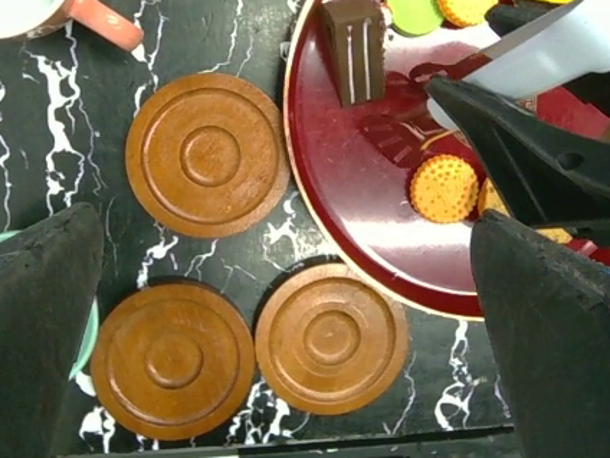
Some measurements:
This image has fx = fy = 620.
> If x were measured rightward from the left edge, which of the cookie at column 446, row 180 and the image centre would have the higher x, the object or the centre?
The object
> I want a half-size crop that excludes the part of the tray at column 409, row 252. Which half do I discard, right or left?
Right
